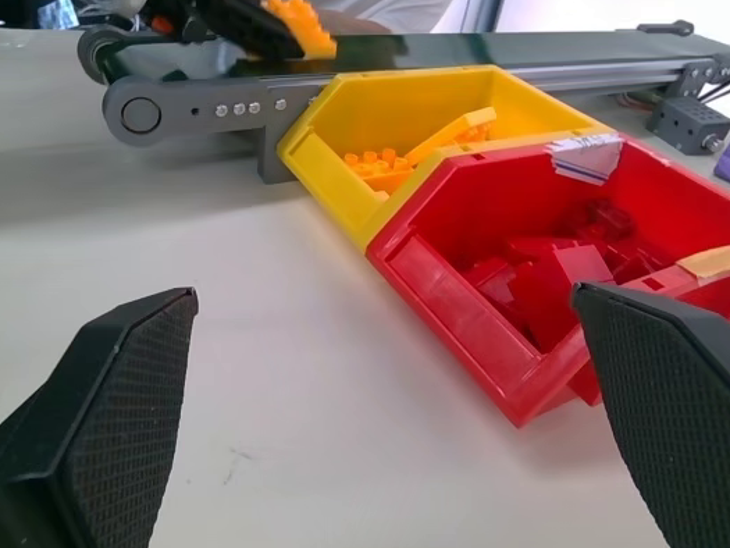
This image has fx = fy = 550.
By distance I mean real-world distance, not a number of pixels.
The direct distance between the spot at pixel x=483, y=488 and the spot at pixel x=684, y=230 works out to 194 millimetres.
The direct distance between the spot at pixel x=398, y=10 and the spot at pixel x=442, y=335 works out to 767 millimetres.
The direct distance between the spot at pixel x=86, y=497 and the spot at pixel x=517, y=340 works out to 196 millimetres.
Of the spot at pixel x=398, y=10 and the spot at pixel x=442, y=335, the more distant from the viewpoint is the spot at pixel x=398, y=10.
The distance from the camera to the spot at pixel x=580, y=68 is 494 millimetres.
